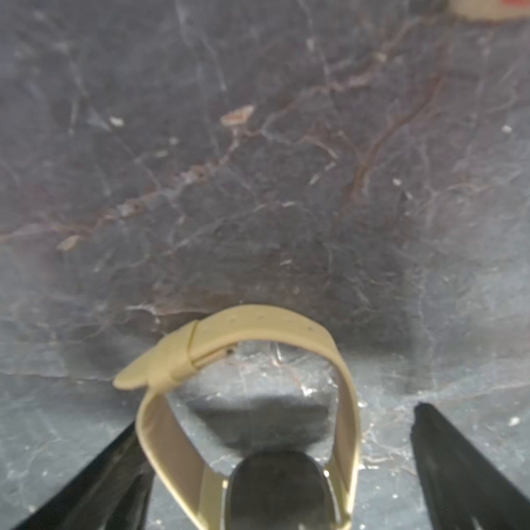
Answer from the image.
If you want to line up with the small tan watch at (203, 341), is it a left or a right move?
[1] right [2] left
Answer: 2
